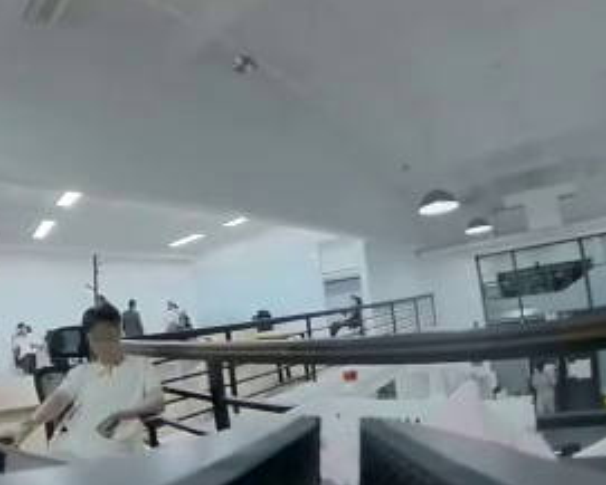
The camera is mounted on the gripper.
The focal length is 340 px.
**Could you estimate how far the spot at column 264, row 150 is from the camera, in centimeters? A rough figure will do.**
About 370 centimeters.

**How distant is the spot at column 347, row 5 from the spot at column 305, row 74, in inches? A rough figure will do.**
About 35 inches.

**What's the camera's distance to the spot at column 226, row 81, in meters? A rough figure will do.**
About 3.29 meters.

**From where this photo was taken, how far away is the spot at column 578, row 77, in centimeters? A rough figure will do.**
About 310 centimeters.

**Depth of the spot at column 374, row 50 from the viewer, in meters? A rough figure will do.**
About 3.11 meters.

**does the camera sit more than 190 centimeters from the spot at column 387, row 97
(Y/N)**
Y.

